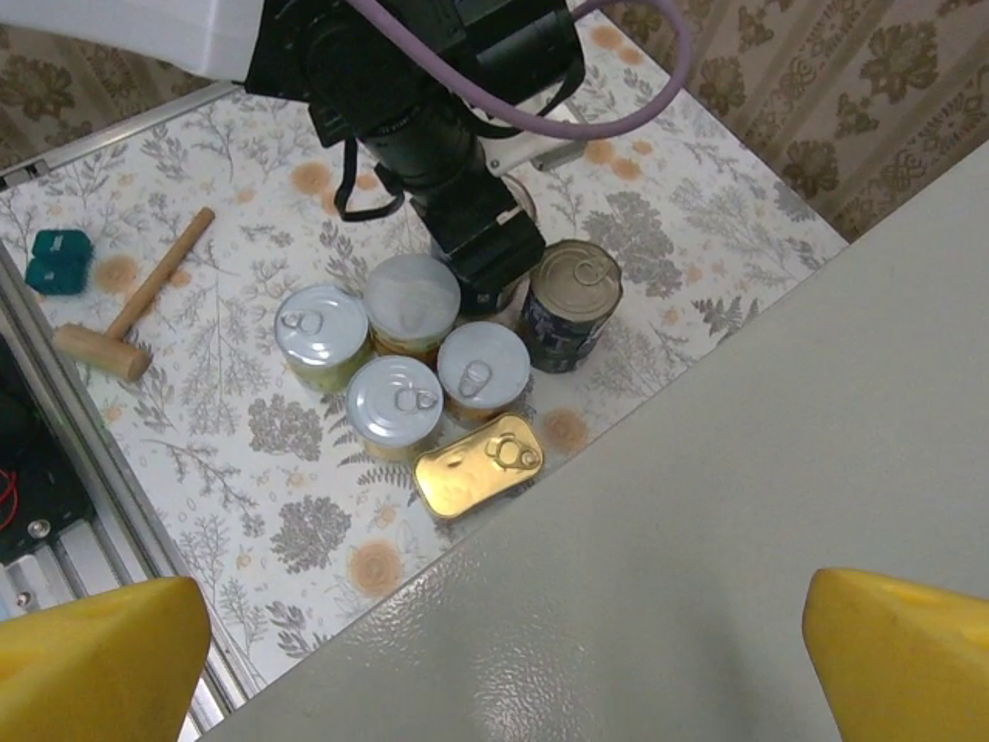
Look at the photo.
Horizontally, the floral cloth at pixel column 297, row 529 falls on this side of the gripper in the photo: left
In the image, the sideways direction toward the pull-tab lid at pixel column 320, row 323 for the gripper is left.
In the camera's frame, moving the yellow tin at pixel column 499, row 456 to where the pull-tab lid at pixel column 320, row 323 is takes 5.7 inches to the left, 4.1 inches up and 0.7 inches forward.
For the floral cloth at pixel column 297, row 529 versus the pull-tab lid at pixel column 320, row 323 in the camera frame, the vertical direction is down.
